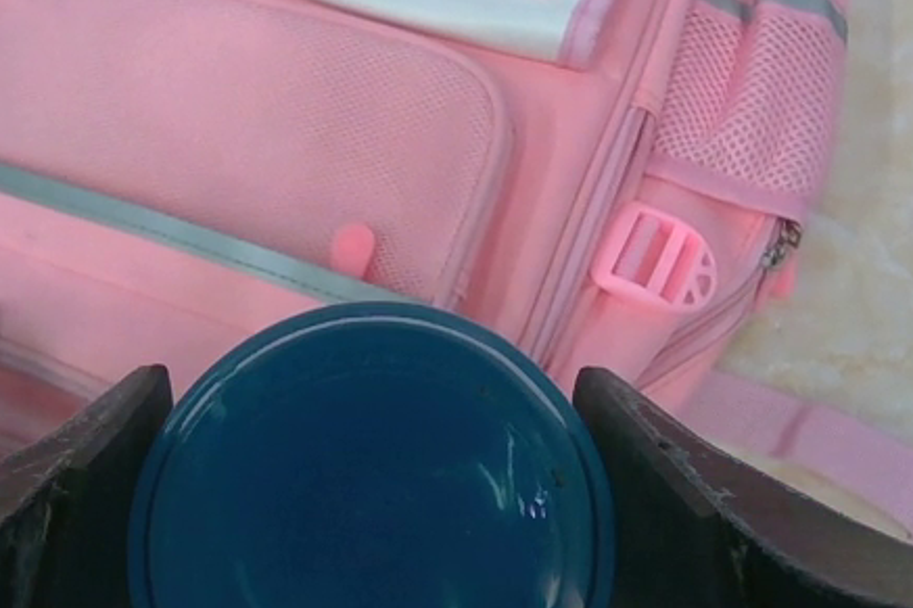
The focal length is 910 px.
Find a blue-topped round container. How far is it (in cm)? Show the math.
Location: (370, 533)
Endpoints: (132, 527), (613, 527)
Apparent size = 613 − 132 = 481 px
Real size ≈ 6.0 cm
Distance = focal length × real size / apparent size = 910 × 6.0 / 481 = 11.4 cm
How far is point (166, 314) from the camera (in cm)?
27.7
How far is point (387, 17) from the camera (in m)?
0.31
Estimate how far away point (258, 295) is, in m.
0.27
